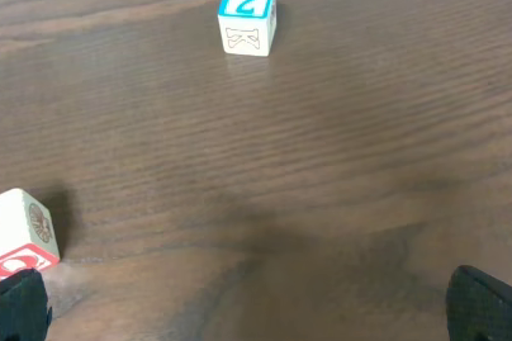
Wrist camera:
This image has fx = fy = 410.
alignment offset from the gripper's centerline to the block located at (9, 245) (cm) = 10.1 left and 4.1 down
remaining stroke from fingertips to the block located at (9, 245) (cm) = 7.2
